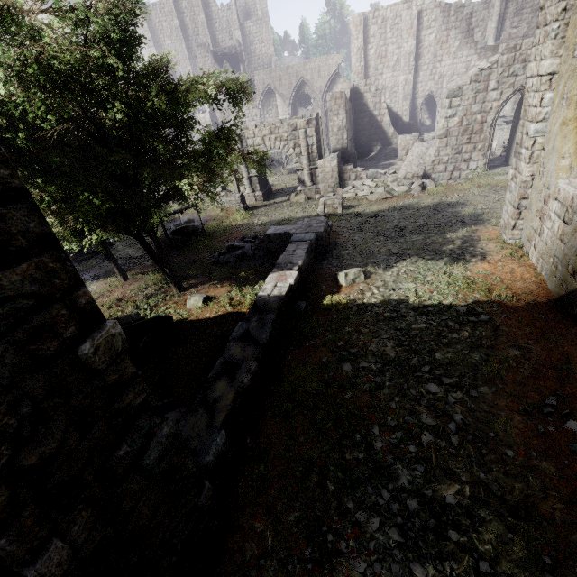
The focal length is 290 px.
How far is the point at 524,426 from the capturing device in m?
4.59

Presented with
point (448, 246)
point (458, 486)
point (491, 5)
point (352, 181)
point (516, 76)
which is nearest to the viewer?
point (458, 486)

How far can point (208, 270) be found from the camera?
38.7 feet

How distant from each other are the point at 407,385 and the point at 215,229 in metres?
14.3

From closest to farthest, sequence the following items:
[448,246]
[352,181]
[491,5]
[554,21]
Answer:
[554,21], [448,246], [352,181], [491,5]

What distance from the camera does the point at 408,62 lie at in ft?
98.0

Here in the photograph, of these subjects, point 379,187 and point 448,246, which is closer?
point 448,246

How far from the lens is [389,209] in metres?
15.2

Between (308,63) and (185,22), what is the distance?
28772 mm

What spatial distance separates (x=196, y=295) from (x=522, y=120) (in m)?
11.7

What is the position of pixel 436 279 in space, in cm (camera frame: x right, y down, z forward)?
(439, -25, 855)

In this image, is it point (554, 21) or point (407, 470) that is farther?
point (554, 21)

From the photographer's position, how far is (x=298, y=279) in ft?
28.1

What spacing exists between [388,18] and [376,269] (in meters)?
33.1

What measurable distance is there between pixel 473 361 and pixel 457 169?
607 inches

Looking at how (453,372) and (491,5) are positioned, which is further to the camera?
(491,5)

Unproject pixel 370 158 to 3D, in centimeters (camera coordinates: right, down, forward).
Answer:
(739, -1166, 2583)

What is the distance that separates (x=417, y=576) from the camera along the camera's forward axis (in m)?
3.33

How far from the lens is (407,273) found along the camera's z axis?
928cm

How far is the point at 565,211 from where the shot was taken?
6859mm

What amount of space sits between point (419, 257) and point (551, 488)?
7.34 metres

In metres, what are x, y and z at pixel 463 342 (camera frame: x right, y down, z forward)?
(3.86, 1.18, 6.35)

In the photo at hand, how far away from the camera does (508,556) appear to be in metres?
3.36
